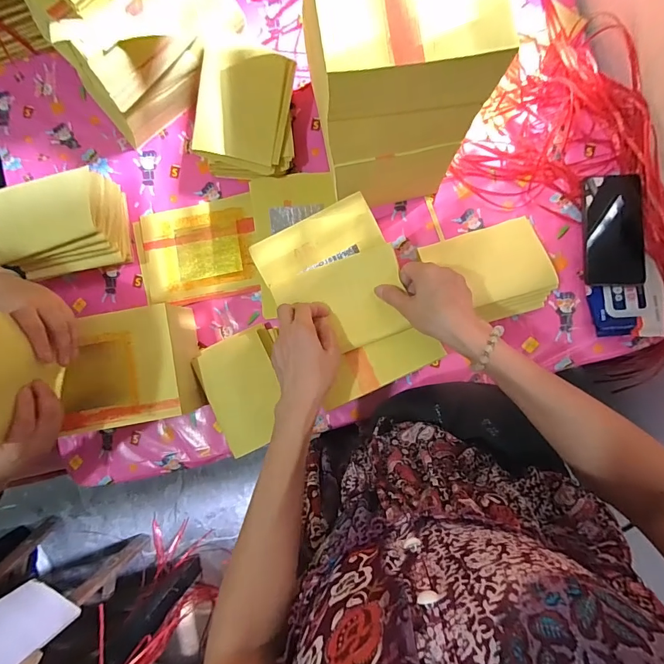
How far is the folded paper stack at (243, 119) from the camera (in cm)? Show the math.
Endpoints: (243, 45), (243, 178)
True size ~ 20.2 cm
Size in pixels = 178 - 45 = 133 px
Focal length ~ 390 px
Depth = focal length * true size / size in pixels = 390 * 20.2 / 133 = 59.2 cm
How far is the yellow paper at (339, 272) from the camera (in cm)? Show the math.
Endpoints: (306, 218), (369, 343)
True size ~ 17.6 cm
Size in pixels = sqrt((369 - 306)**2 + (343 - 218)**2) = 140 px
Depth = focal length * true size / size in pixels = 390 * 17.6 / 140 = 49.0 cm
